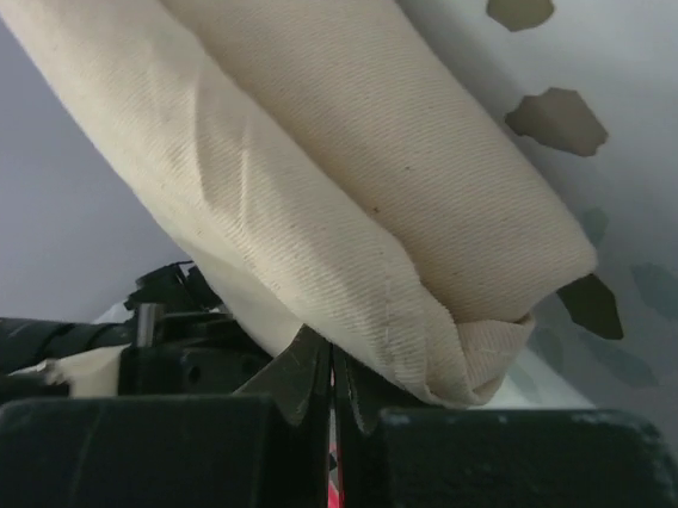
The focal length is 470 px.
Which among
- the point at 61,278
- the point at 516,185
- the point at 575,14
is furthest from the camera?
the point at 61,278

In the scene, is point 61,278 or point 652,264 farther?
point 61,278

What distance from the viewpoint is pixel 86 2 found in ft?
0.329

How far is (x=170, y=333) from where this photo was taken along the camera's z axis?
0.719 feet

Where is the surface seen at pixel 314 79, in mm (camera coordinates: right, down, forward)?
(-5, -37, 99)

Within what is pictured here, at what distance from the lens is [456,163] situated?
9.2 cm

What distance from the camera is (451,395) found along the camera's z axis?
0.304 ft

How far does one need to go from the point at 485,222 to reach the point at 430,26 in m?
0.043

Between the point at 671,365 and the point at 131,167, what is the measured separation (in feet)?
0.400

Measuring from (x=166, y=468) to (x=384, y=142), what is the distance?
77 millimetres

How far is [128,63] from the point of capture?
0.099m

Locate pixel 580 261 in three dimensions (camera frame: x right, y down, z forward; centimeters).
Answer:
(4.6, 0.1, 8.8)

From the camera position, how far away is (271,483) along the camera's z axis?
0.129ft

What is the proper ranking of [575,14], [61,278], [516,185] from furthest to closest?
1. [61,278]
2. [516,185]
3. [575,14]

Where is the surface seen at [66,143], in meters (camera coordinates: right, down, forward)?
(-0.405, -0.164, 0.691)

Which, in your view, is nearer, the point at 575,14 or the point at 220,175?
the point at 575,14

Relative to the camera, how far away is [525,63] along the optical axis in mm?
82

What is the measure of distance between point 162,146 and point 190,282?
0.517 m

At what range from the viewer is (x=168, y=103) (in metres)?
0.097

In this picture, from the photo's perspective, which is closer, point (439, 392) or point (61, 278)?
point (439, 392)

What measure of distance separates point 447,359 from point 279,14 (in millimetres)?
80

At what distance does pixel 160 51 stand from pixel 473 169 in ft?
0.228

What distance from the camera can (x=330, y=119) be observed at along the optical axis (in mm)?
99
